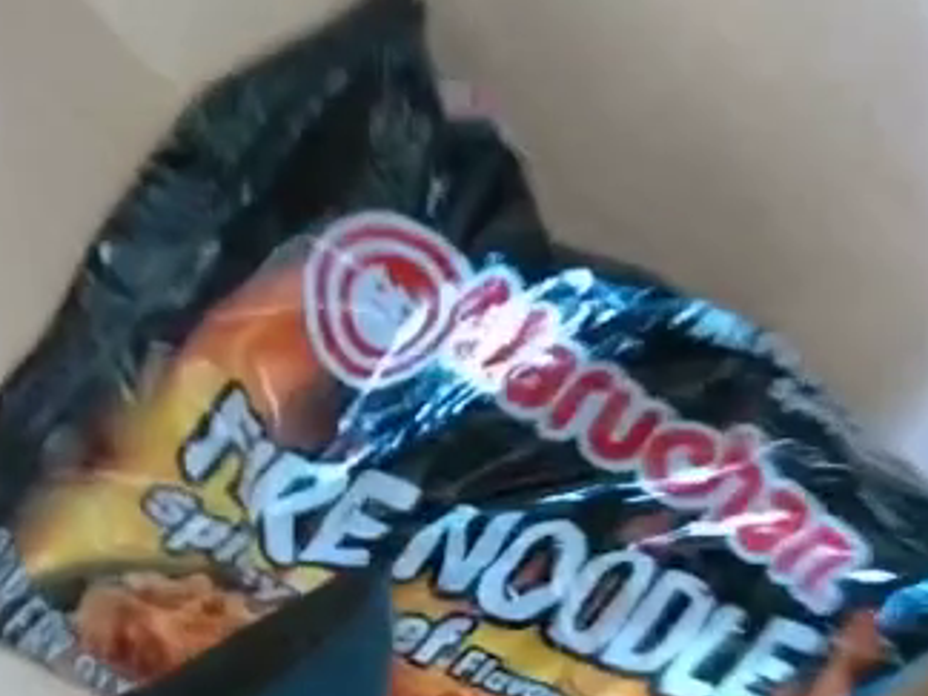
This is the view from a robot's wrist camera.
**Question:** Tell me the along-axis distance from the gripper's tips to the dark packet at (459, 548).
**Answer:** 27 millimeters

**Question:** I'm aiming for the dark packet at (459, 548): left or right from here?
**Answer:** Left

